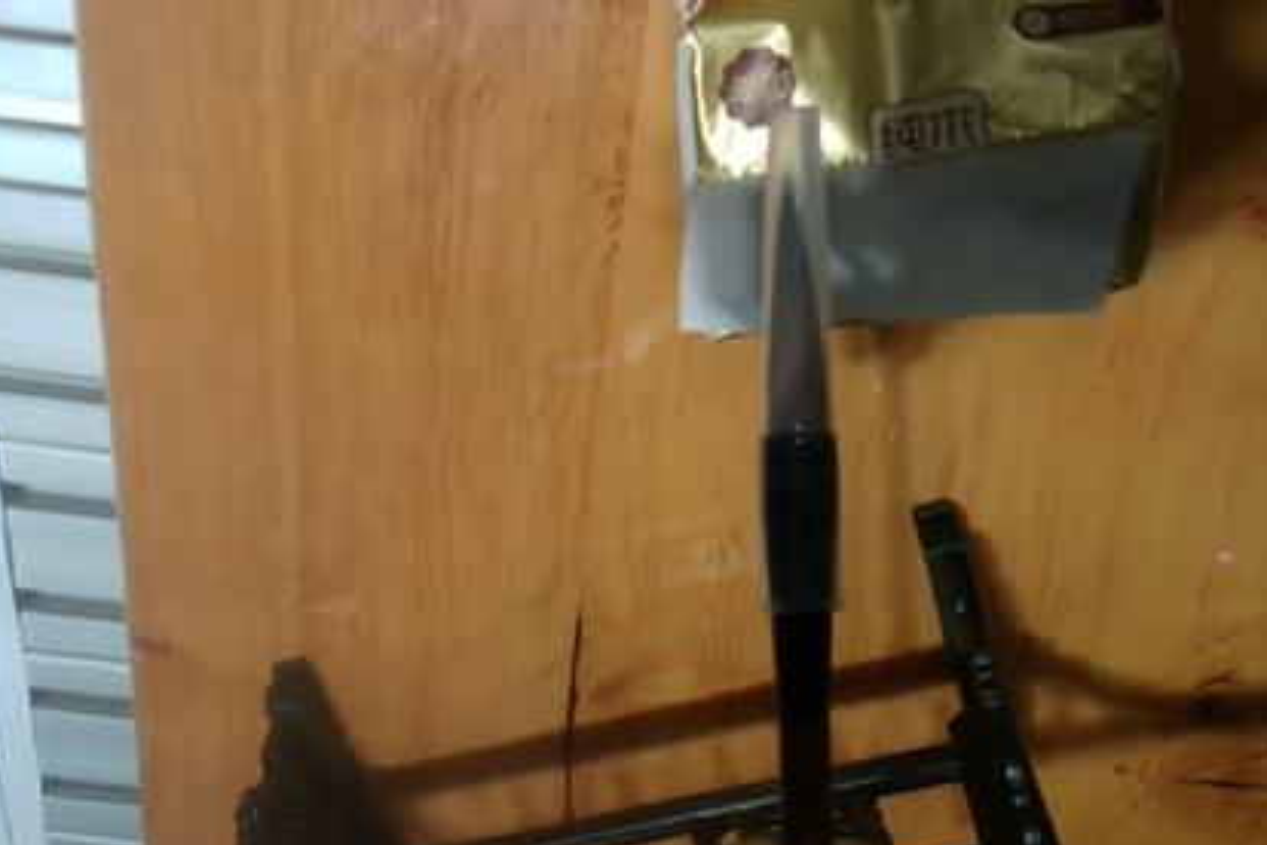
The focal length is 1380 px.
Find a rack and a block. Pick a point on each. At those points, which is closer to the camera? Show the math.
Rack: at (625, 828), depth ≈ 45.8 cm
Block: at (916, 154), depth ≈ 35.4 cm
Depths: 35.4 < 45.8
Answer: block
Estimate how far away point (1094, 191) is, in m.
0.356
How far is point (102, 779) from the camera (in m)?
0.564
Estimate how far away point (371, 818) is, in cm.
55.7
